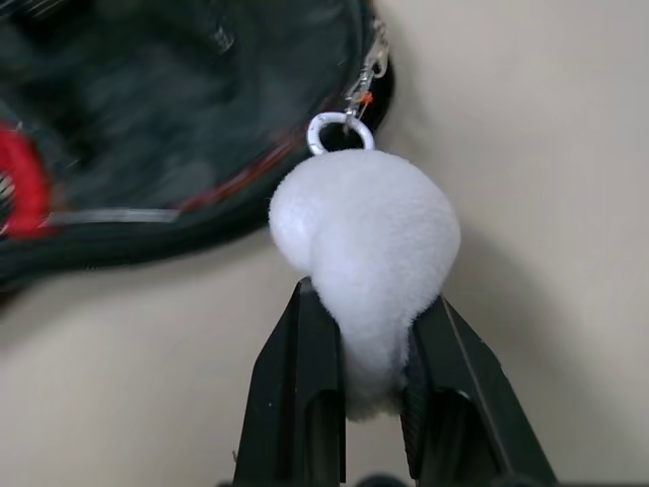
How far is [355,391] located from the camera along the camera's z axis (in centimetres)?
6.9

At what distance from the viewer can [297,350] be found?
0.209 feet

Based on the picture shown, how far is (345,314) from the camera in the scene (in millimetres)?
68

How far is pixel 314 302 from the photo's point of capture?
73 mm

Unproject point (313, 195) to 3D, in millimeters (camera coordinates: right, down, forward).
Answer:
(-1, -9, 78)

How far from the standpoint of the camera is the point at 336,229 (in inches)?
2.82

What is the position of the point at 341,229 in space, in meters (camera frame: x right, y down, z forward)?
(0.004, -0.002, 0.071)

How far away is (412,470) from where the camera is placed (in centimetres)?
6.8

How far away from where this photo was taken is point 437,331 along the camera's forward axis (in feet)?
0.217

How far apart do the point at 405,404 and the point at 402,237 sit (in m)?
0.029

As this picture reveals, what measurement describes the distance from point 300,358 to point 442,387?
0.071 feet

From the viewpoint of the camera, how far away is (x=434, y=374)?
60 mm

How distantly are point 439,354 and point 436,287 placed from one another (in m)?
0.014

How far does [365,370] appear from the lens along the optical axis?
68 mm

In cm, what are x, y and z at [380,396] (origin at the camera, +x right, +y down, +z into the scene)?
(1.1, 2.7, 7.0)
